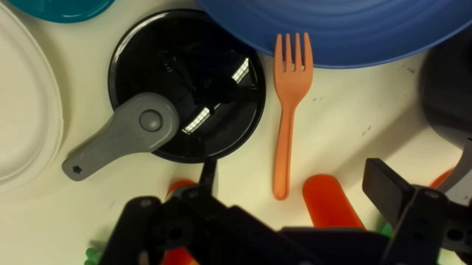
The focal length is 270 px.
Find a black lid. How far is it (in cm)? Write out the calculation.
Position in the image: (181, 60)
Edges: (121, 40), (249, 136)
Span in pixels = sqrt((249 - 121)**2 + (136 - 40)**2) = 160 px
Real span ~ 12.0 cm
Depth = focal length * real span / span in pixels = 270 * 12.0 / 160 = 20.2 cm
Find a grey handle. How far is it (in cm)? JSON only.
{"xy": [143, 125], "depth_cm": 20.4}
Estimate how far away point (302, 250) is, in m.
0.076
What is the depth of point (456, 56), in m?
0.185
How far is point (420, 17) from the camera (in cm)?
19.2
